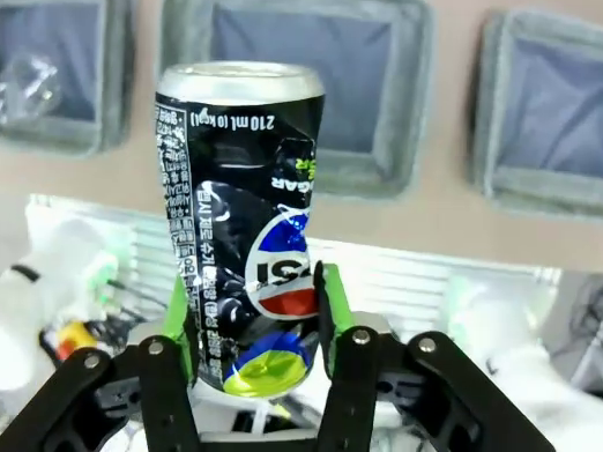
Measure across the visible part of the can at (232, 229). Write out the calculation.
True size ~ 3.7 cm
Edge pixels: (170, 228), (304, 231)
Size in pixels = sqrt((304 - 170)**2 + (231 - 228)**2) = 134 px
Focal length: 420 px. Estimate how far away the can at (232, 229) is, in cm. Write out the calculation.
Depth = focal length * true size / size in pixels = 420 * 3.7 / 134 = 11.6 cm
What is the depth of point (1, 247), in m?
1.88
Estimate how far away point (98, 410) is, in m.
0.09
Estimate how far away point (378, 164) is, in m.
0.49
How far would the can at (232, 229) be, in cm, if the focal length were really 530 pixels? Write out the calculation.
Depth = focal length * true size / size in pixels = 530 * 3.7 / 134 = 14.6 cm
